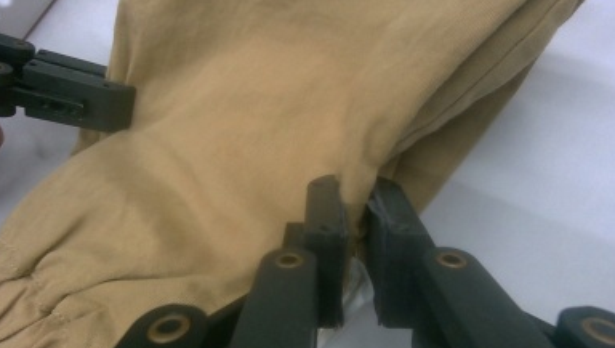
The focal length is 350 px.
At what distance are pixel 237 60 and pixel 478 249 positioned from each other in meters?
0.121

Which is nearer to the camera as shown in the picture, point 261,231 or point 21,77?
point 261,231

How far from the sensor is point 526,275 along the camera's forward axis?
102 mm

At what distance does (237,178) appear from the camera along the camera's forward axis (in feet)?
0.439

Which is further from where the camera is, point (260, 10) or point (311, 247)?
point (260, 10)

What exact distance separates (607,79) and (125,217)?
18.1cm

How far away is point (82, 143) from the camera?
0.182m

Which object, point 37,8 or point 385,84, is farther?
point 37,8

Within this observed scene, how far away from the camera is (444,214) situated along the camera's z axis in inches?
4.55

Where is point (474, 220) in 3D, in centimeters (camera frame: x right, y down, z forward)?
(5.5, 1.5, 11.2)

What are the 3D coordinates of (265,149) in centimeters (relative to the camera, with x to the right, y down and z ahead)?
(-1.6, -0.9, 13.4)

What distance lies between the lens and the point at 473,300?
56 millimetres

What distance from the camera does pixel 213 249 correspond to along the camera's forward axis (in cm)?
12.1

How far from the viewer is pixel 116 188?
14.8 cm

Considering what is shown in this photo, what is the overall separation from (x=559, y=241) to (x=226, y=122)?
0.412 feet

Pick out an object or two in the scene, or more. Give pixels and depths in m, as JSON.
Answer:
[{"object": "cloth", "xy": [245, 90], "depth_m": 0.146}]

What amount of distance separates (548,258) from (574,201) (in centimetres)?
2.0

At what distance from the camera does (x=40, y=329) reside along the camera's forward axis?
12.9 centimetres
